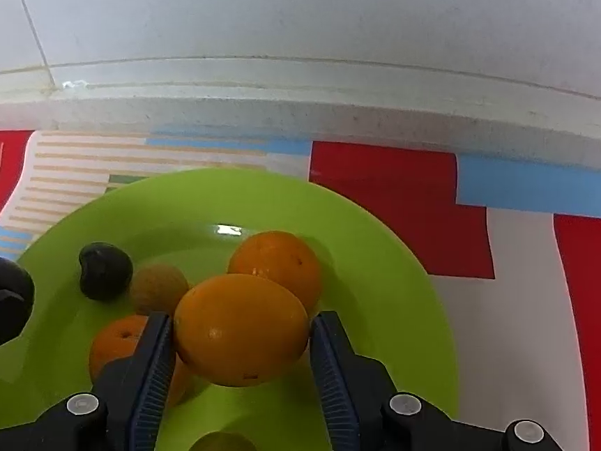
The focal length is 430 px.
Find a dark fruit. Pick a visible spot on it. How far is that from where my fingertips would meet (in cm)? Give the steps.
Where the fingertips would meet: at (246, 326), depth ≈ 12.9 cm
Dark fruit: at (106, 268), depth ≈ 19.2 cm
Forward = object depth − fingertip depth = 19.2 − 12.9 = 6.3 cm
Right of the fingertips ≈ -6.5 cm
Down from the fingertips ≈ -0.9 cm
Straight-line distance = √(forward² + right² + down²) = √(6.3² + (-6.5)² + (-0.9)²) = 9.1 cm
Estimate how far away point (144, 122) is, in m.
0.272
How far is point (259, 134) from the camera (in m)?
0.256
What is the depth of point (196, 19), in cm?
22.9
